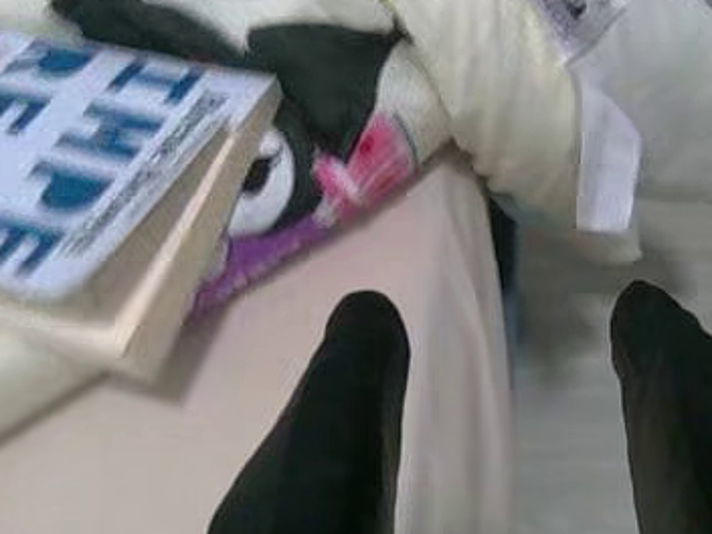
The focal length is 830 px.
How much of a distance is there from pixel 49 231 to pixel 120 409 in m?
0.096

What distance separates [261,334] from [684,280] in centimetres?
57.6

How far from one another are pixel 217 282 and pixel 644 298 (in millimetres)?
296

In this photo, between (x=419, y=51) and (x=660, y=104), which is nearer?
(x=419, y=51)

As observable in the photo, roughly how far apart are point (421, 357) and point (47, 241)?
0.160 m

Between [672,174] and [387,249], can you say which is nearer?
[387,249]

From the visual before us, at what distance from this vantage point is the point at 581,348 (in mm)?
808

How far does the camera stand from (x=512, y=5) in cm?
36.1

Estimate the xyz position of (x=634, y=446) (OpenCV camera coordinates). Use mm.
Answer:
(31, 20, 91)

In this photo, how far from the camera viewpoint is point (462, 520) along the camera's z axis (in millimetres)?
350

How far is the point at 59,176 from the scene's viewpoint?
343 mm

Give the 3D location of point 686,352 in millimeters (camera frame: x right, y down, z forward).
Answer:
(33, 9, 80)

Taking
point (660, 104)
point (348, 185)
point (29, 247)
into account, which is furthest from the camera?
point (660, 104)

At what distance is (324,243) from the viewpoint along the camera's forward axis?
0.406 meters

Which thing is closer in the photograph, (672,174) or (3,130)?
(3,130)

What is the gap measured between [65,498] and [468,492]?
17.0 cm

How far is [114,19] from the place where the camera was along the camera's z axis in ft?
1.258

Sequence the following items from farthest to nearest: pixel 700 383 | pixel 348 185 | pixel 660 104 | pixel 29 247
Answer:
pixel 660 104 → pixel 348 185 → pixel 29 247 → pixel 700 383

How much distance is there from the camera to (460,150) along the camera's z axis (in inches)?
16.84

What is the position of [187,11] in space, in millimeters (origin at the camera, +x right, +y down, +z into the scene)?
(-73, -112, 362)

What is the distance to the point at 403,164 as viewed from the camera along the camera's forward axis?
38.7 cm

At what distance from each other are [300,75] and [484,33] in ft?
0.274

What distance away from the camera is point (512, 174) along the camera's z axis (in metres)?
0.411
